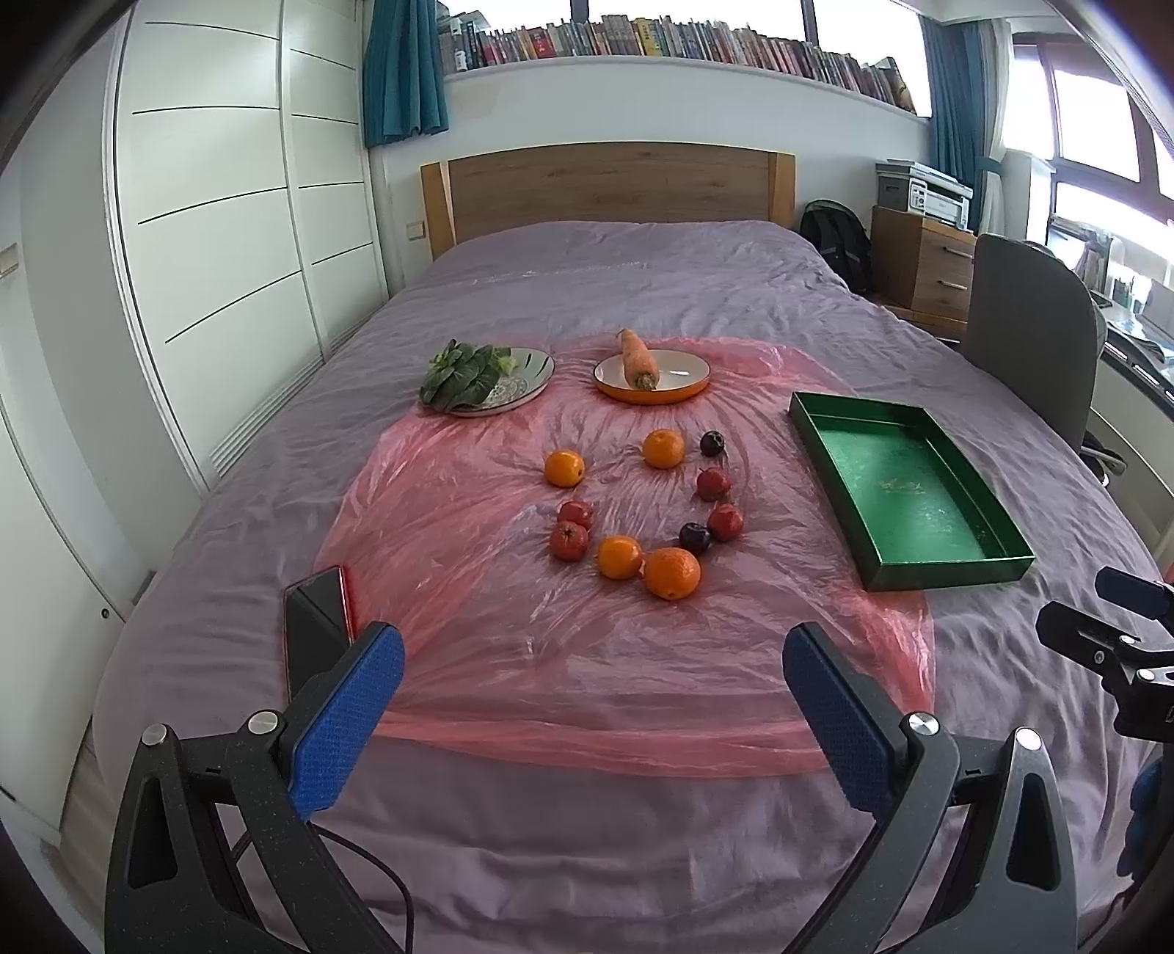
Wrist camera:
Suppose we store range-from-camera for the biggest orange at column 672, row 573 and the carrot. Which gets the minimum of the two ranges, the carrot or the biggest orange at column 672, row 573?
a) the carrot
b) the biggest orange
b
A rope from the camera is just long enough to reach the carrot. Would it reach the biggest orange at column 672, row 573 too?
a) no
b) yes
b
Sorting by position in the frame with the lowest in the image listed first, which of the carrot or the biggest orange at column 672, row 573 comes first?
a) the carrot
b) the biggest orange
b
